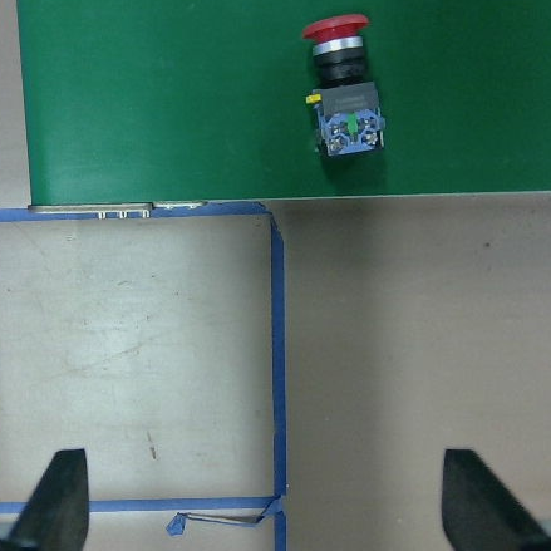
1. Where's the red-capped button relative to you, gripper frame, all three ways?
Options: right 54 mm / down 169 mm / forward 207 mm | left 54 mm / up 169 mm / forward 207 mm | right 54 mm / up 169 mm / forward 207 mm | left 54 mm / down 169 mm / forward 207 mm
right 54 mm / up 169 mm / forward 207 mm
